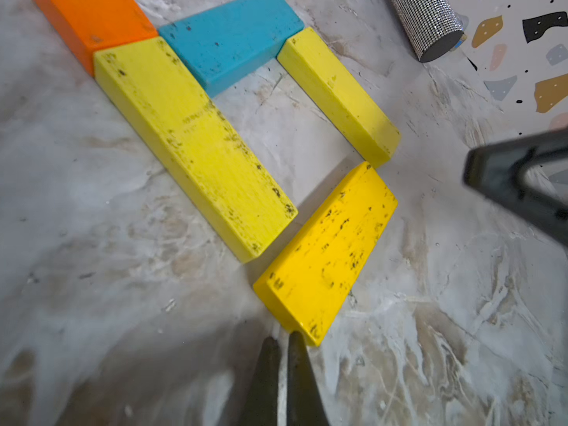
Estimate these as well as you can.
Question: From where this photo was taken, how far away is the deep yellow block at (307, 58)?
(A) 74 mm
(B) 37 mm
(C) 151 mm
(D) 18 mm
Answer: (C)

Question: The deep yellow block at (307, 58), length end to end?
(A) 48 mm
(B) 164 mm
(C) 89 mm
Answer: (C)

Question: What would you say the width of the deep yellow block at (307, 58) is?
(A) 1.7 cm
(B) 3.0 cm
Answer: (B)

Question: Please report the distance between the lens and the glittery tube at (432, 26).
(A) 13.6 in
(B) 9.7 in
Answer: (B)

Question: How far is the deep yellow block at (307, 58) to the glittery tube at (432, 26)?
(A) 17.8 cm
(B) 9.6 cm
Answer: (A)

